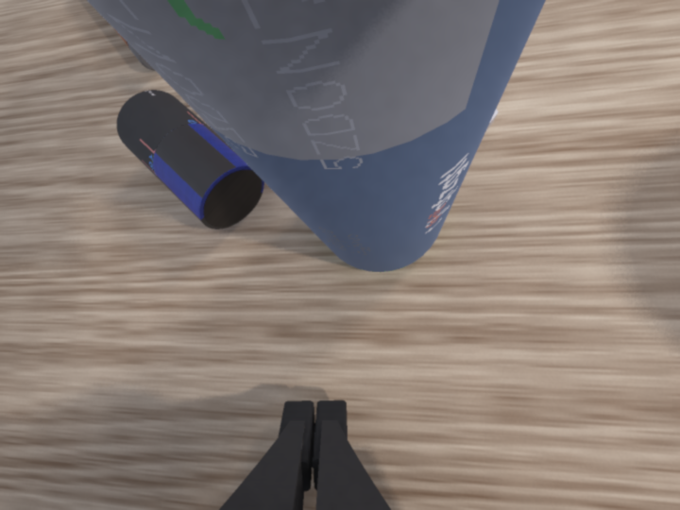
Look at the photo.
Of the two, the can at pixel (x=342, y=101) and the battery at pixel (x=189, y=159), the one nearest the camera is the can.
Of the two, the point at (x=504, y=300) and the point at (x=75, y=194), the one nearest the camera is the point at (x=504, y=300).
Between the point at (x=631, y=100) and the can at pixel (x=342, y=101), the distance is 0.17 m.
